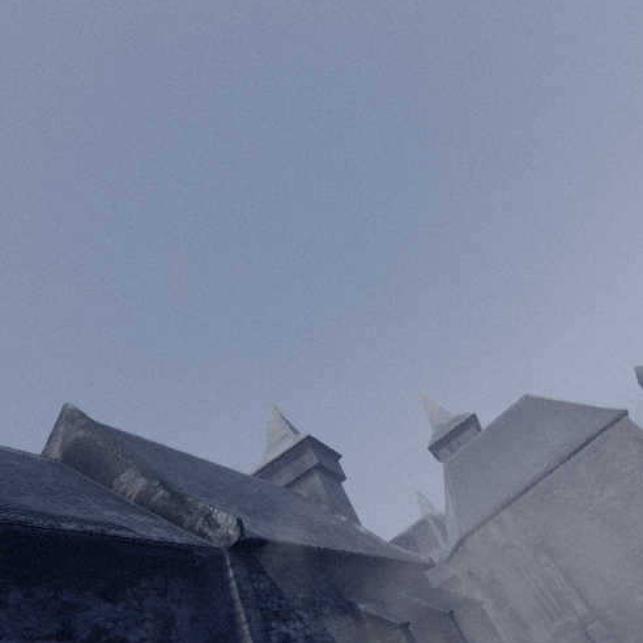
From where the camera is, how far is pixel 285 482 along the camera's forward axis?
2196cm

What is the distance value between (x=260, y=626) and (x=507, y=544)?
16.8m

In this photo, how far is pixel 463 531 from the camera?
20.6 metres

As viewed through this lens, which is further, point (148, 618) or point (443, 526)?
point (443, 526)

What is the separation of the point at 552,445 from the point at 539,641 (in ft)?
28.3

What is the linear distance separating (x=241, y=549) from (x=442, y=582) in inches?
822

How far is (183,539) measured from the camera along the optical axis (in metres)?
7.37

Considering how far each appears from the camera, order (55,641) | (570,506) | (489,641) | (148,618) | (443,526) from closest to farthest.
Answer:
(55,641) → (148,618) → (489,641) → (570,506) → (443,526)

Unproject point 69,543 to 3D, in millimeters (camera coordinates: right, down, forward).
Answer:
(-3567, 3215, 6187)

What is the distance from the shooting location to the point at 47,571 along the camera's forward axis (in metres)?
5.66

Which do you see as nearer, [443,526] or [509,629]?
[509,629]

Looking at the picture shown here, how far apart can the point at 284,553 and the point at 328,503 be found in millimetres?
12321

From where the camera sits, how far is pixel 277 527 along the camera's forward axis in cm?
1098

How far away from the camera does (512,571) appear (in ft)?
61.6

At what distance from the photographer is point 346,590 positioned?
10564mm

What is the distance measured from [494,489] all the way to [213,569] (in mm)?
18014

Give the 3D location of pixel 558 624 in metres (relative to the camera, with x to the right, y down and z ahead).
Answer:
(10.45, 13.38, 16.97)

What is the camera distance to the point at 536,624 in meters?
17.3

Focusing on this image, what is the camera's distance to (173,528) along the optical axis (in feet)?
26.8

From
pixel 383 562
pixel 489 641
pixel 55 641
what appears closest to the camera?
pixel 55 641

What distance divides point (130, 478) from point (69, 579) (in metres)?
4.24

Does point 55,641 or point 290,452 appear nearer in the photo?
point 55,641

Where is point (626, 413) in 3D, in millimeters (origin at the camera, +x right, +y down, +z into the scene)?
(14357, 4416, 18284)
